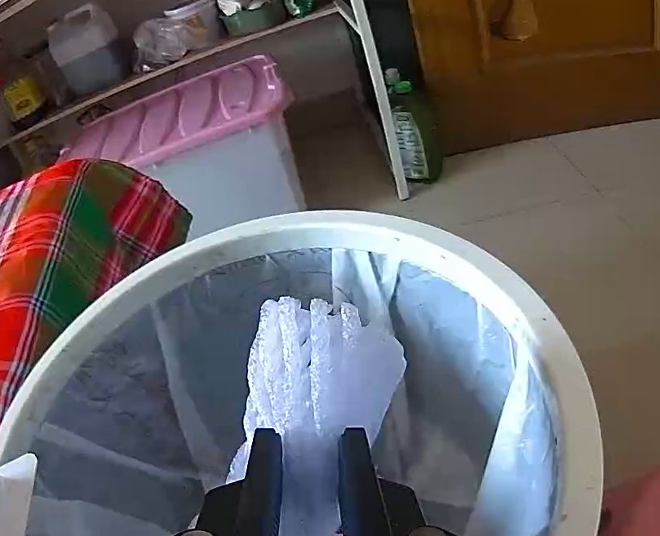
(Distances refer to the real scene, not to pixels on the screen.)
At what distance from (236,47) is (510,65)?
2.148 ft

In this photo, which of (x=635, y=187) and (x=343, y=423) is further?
(x=635, y=187)

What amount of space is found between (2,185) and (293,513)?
1.418m

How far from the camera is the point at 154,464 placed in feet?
0.849

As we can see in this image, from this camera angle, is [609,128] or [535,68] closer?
[535,68]

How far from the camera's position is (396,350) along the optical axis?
0.139m

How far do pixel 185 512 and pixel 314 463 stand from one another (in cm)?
20.4

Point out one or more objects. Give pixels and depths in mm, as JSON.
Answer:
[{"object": "white bin", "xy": [575, 361], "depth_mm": 144}]

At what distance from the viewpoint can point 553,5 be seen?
93.2cm

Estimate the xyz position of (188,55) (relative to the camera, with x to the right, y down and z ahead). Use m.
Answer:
(-0.314, -0.495, 1.048)

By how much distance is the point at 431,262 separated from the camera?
0.687 ft

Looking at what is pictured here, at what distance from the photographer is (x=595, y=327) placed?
74.3cm

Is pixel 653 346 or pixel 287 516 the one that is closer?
pixel 287 516

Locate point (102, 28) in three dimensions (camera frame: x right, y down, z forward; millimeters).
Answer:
(-516, -574, 994)

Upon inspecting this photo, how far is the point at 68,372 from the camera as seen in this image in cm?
21.8

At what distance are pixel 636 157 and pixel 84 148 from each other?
4.172 feet

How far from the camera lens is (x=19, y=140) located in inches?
45.30

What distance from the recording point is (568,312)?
2.556 ft
